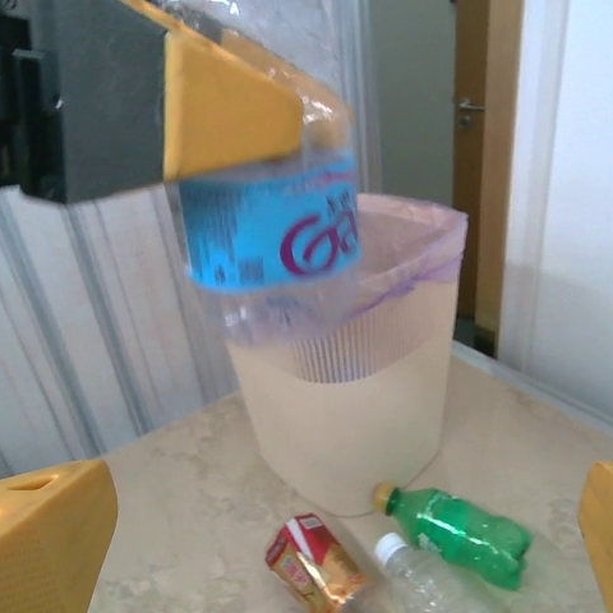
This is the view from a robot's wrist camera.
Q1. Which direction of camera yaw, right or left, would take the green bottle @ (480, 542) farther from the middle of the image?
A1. left

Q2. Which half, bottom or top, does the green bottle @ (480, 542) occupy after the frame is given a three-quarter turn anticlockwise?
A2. bottom

